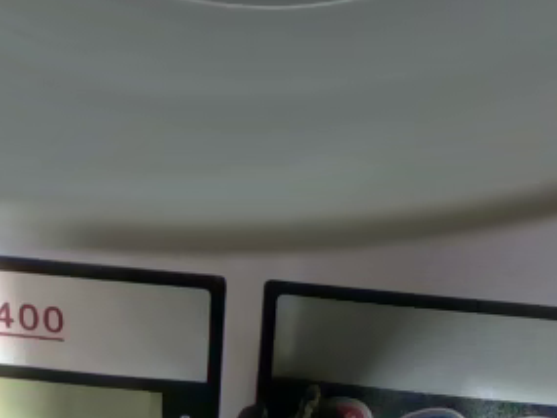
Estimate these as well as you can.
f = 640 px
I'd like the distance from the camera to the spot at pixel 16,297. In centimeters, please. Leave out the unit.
9.2

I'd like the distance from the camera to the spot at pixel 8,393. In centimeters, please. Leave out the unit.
9.6

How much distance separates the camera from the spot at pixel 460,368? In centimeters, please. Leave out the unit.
9.0

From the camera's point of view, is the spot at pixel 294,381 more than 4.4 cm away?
Yes

